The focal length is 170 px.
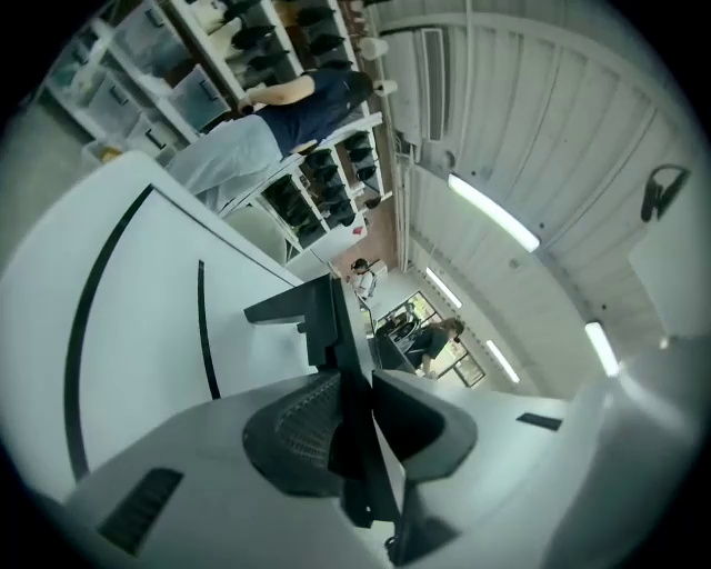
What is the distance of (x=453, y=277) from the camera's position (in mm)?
3576

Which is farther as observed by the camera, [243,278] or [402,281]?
[402,281]

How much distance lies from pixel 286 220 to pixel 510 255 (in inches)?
122.71

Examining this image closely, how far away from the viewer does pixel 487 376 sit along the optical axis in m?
3.970

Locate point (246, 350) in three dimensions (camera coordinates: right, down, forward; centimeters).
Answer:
(-10.6, 6.2, 14.0)

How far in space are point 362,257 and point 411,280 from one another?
1.992 meters

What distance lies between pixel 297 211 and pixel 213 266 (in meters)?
1.795

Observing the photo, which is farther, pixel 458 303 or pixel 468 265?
pixel 458 303

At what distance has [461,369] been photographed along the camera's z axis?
4.317m

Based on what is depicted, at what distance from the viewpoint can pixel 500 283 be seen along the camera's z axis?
2.470 m

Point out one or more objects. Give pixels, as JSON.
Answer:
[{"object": "handset", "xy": [332, 323]}]

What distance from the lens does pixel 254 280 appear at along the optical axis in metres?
0.225

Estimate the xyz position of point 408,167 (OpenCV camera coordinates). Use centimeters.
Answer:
(83.6, -190.3, 226.6)

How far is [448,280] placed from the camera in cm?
407.9

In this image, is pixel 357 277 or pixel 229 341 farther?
pixel 357 277

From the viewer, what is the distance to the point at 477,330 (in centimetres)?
420.2

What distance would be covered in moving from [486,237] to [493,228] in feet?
0.866

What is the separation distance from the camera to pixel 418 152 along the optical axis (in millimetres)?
2060
